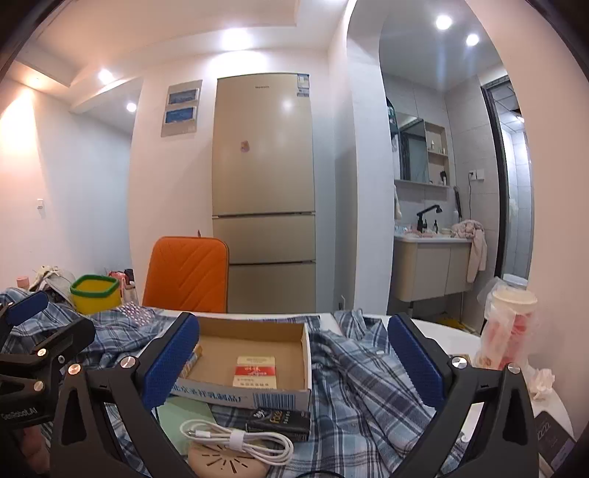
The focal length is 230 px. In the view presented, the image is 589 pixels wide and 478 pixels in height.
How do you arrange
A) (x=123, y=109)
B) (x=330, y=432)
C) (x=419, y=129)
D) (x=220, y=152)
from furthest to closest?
(x=123, y=109) → (x=419, y=129) → (x=220, y=152) → (x=330, y=432)

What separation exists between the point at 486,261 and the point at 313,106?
180.4cm

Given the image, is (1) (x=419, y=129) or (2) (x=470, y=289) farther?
(1) (x=419, y=129)

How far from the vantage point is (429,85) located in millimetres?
1532

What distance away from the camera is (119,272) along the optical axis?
2.404 meters

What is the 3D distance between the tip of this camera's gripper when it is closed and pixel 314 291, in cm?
108.9

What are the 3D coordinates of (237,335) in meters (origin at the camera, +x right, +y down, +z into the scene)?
(-0.108, 0.166, 0.400)

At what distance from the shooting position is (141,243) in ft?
5.139

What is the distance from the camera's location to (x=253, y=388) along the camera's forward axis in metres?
0.216

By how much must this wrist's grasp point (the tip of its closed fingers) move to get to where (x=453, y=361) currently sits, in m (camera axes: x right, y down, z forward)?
(0.056, 0.004, -0.071)

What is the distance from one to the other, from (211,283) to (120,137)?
11.693 ft

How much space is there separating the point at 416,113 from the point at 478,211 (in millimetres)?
1049

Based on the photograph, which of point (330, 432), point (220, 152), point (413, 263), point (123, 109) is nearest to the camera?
point (330, 432)

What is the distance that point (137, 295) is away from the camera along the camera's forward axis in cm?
161.8

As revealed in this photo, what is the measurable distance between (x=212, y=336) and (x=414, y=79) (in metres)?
2.517

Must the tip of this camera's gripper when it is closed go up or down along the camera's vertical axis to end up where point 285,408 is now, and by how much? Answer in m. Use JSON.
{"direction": "down", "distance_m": 0.156}

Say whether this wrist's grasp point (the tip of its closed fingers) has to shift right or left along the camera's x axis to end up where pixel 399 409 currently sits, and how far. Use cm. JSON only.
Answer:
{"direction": "right", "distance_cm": 11.7}

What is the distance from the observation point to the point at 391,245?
127.2 centimetres

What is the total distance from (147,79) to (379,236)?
240.9 centimetres

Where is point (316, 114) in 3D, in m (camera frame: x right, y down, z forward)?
(0.172, -1.045, 1.546)

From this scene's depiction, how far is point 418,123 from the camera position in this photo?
1.564 metres

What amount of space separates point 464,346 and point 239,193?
1.086 meters

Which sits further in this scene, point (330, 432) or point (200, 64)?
point (200, 64)

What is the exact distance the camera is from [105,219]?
93.89 inches

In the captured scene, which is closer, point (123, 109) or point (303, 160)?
point (303, 160)

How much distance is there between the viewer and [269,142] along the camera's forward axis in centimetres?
106.0

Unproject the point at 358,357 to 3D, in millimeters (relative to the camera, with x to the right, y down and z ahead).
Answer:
(95, 163, 300)
